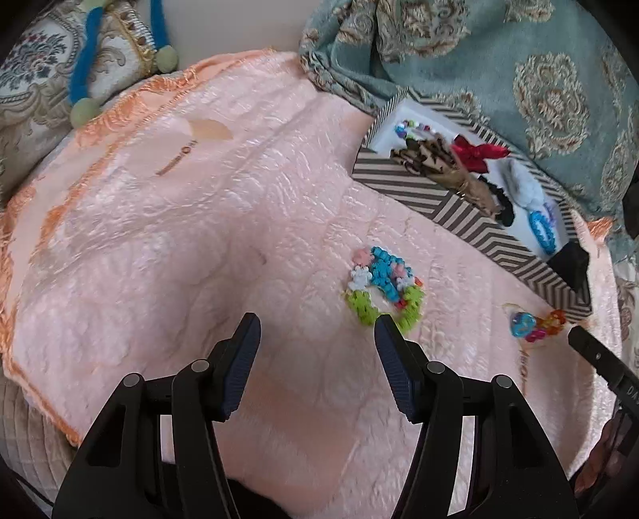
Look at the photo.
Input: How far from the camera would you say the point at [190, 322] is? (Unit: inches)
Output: About 4.6 inches.
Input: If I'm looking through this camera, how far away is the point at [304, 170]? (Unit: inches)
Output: About 7.3 inches.
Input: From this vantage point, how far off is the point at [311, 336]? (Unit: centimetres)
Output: About 13.0 centimetres.
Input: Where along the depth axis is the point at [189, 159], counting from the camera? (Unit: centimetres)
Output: About 19.4 centimetres.
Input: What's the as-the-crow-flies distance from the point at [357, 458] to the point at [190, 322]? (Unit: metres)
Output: About 0.116 metres.
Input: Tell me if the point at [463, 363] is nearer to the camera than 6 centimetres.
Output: No.
